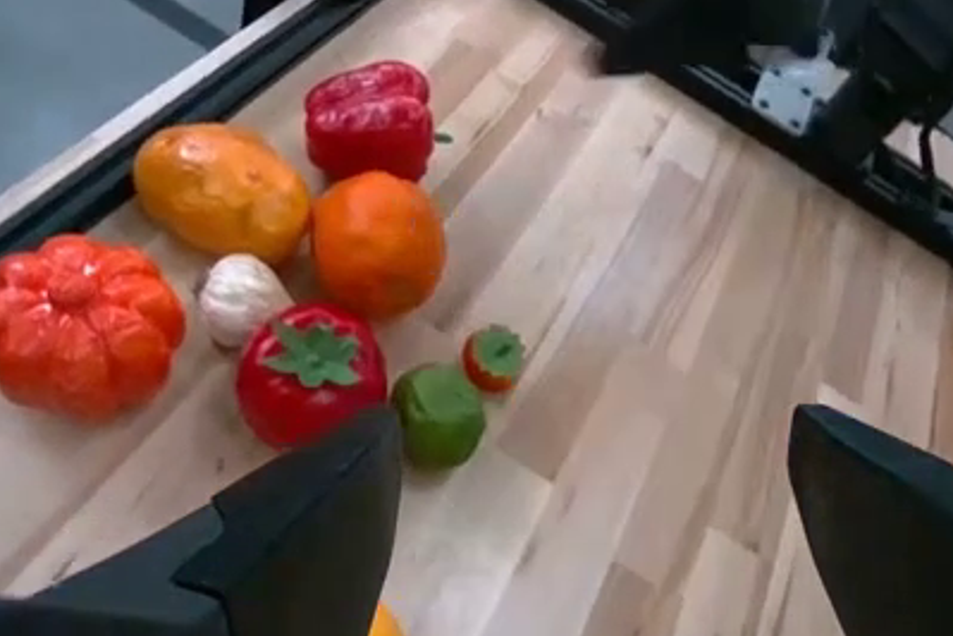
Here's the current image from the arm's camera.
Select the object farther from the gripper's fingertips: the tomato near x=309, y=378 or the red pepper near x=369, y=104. the red pepper
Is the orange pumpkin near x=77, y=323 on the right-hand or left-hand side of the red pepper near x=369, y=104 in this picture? left
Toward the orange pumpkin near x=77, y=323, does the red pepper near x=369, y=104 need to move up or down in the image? down
